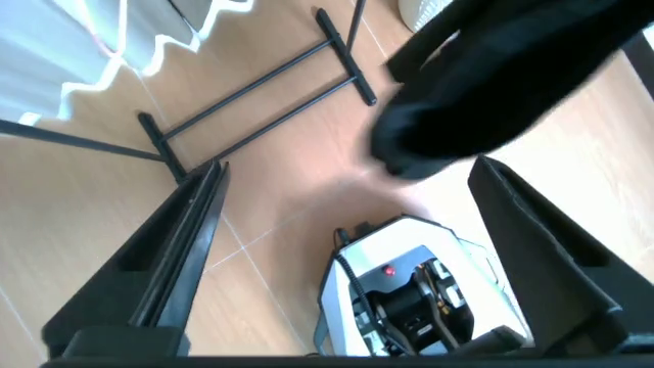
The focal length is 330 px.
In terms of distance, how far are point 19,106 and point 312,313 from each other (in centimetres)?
117.7

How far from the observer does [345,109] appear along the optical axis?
1.233 meters

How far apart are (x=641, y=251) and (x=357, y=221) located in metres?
1.103

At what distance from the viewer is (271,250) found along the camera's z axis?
1212 millimetres

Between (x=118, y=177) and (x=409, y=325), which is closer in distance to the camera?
(x=409, y=325)

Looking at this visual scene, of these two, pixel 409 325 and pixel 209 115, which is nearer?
pixel 409 325

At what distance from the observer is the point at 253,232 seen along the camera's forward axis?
121.2cm

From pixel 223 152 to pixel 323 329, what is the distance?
687 mm

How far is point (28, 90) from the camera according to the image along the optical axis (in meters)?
1.024

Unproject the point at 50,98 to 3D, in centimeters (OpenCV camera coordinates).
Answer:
(-92.2, -28.3, 111.2)

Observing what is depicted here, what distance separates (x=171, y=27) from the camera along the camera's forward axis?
1064 mm

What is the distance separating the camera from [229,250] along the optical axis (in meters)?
1.208

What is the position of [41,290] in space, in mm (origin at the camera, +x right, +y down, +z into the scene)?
(-1010, 388, 1176)

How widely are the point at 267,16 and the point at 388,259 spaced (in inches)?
37.84

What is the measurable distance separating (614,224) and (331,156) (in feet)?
3.676

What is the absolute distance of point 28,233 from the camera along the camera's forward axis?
3.882 feet

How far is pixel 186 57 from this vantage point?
121.5 cm

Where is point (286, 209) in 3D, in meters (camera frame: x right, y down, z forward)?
(-0.136, 0.095, 1.218)

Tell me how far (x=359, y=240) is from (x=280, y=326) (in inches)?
19.33

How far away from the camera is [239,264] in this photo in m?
1.207
